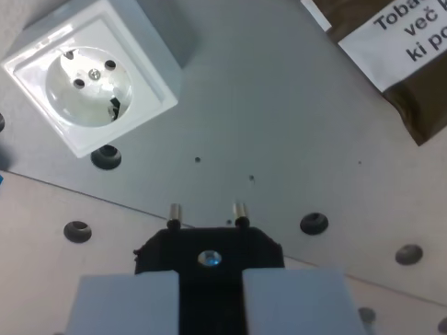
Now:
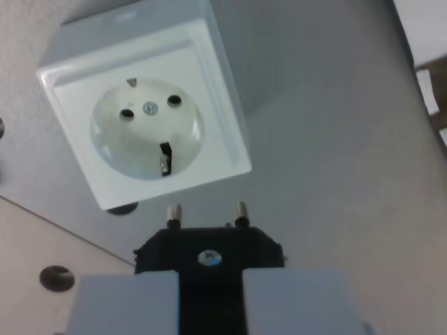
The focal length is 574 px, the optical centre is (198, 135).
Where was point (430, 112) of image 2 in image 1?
[325, 29]
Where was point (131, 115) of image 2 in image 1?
[82, 83]
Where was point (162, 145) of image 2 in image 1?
[112, 101]
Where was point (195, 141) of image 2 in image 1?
[131, 91]
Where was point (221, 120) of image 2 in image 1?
[140, 68]
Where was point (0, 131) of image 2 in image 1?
[2, 123]
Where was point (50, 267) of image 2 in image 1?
[70, 223]
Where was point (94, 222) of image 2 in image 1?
[92, 180]
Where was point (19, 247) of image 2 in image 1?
[41, 212]
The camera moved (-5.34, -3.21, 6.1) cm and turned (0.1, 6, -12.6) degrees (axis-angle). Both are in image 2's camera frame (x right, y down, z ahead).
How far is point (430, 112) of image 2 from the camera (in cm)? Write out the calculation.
In image 1: (325, 29)
Lens distortion: small
With the camera's turn undone = (325, 29) rotated by (-0.1, -6, 12.6) degrees = (283, 55)
Parallax in x = 283 - 430 = -147 px
Pixels from centre = 283 - 198 = 85 px
Depth = (focal length × move right - pixels from centre × move ahead) / parallax = (574 × (-5.34) - 85 × 6.1) / (-147) = (-3065.16 - 518.5) / (-147) = -3583.66 / (-147) = 24.4 cm
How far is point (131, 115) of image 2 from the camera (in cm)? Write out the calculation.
In image 1: (82, 83)
Lens distortion: small
With the camera's turn undone = (82, 83) rotated by (-0.1, -6, 12.6) degrees = (33, 51)
Parallax in x = 33 - 131 = -98 px
Pixels from centre = 33 - 198 = -165 px
Depth = (focal length × move right - pixels from centre × move ahead) / parallax = (574 × (-5.34) - (-165) × 6.1) / (-98) = (-3065.16 - (-1006.5)) / (-98) = -2058.66 / (-98) = 21.0 cm
